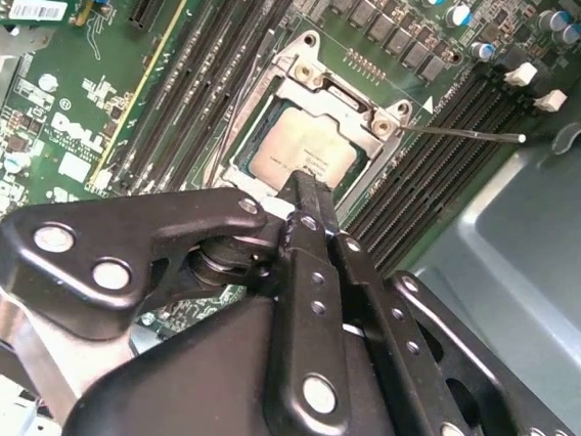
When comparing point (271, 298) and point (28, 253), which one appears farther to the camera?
point (271, 298)

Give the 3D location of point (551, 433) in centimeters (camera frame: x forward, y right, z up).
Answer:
(8.5, 5.4, -4.5)

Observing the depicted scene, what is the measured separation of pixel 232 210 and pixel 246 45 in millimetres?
110

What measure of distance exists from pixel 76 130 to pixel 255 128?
9.0 cm

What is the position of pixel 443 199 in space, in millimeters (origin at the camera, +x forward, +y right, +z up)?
(221, 83, 10)

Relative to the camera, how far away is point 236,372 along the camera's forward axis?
2.66 inches

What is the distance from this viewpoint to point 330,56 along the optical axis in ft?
0.62

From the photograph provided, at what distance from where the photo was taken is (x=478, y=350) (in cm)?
10.4

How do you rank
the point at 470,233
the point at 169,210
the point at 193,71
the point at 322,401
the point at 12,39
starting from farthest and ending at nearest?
the point at 470,233
the point at 193,71
the point at 12,39
the point at 169,210
the point at 322,401

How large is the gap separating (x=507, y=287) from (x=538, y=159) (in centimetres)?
7.1

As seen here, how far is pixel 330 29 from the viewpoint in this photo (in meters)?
0.18

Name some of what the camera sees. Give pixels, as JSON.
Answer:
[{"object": "thin lever rod", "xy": [473, 134]}]

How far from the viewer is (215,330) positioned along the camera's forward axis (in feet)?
0.24

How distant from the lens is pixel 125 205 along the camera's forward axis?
0.09 m

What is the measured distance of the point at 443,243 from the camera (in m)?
0.23

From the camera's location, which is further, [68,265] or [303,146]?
[303,146]

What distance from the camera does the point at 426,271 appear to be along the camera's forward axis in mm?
229

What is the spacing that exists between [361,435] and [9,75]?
0.690 ft
